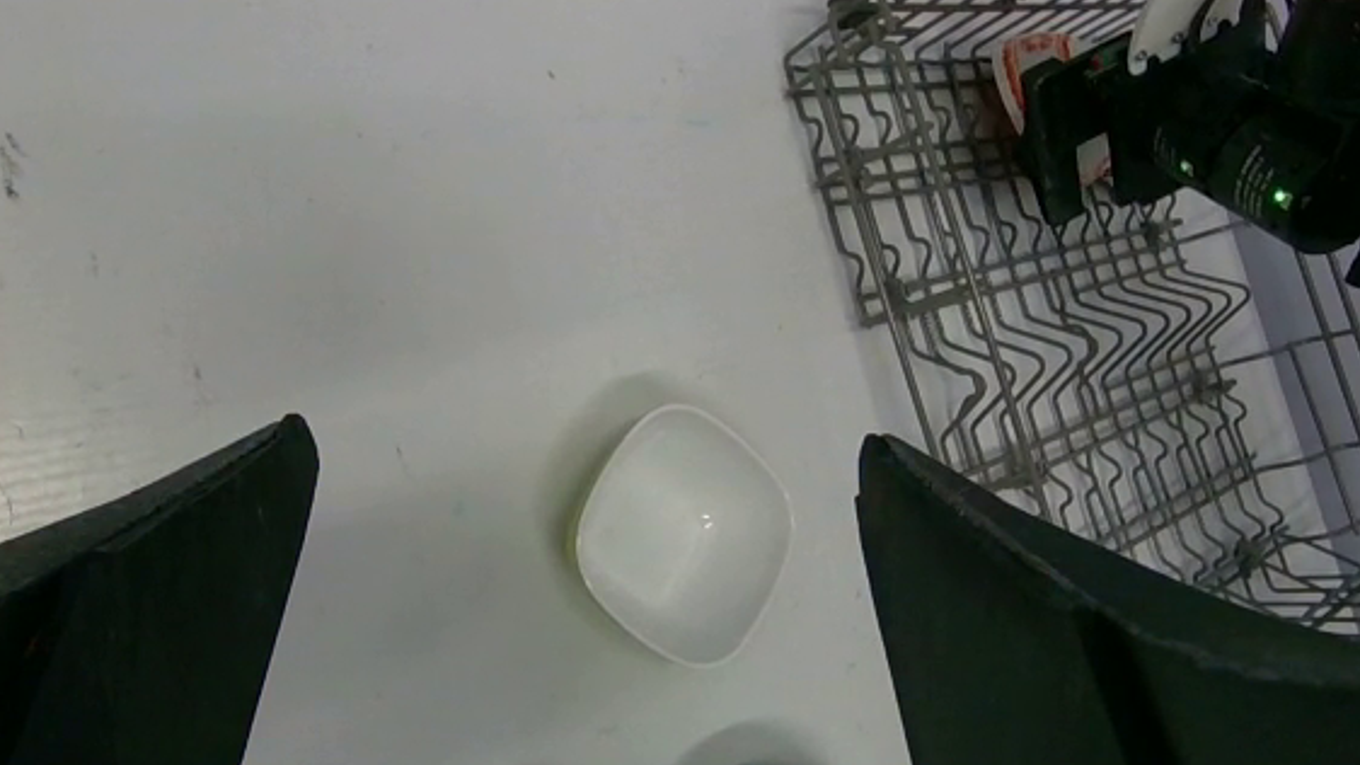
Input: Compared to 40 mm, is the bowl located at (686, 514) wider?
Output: Yes
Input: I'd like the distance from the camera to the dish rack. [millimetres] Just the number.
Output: 645
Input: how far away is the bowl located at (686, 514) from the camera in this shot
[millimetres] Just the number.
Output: 461
